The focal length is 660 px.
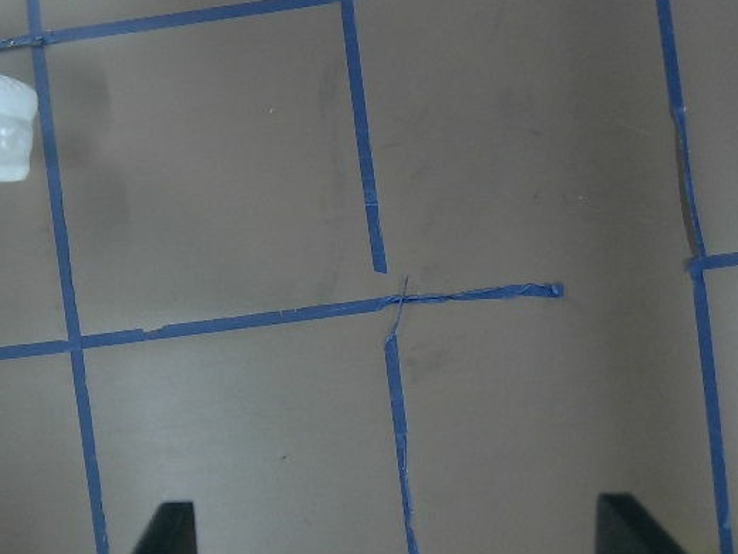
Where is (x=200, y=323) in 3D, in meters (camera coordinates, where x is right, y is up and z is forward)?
(-0.132, -0.036, 0.509)

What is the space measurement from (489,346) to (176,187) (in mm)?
271

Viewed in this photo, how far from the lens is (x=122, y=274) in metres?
0.507

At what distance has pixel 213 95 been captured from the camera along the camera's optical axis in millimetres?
503

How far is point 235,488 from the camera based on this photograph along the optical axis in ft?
1.683

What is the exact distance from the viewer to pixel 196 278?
50.8 centimetres

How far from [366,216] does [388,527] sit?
0.244m

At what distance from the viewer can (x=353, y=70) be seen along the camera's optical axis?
0.504 meters

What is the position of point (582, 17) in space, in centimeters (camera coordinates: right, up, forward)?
(16.2, 19.6, 50.4)

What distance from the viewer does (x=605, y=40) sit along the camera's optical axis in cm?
50.5

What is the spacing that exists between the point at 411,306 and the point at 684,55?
11.02 inches

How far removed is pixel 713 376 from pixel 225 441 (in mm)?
379

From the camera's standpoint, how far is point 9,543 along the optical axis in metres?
0.512

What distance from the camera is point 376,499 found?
1.687 feet

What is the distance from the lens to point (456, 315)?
1.675ft

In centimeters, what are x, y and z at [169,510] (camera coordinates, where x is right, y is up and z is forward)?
(-4.2, -4.9, 13.7)

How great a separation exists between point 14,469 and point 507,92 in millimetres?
485

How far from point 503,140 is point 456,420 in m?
0.217
